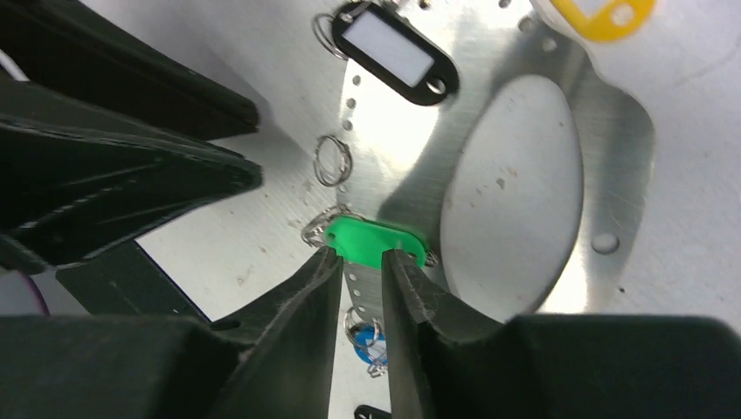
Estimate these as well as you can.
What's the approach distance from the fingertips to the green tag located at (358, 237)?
2.0 cm
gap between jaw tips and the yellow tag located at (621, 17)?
11.7 cm
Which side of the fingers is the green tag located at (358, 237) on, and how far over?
0.1 cm to the left
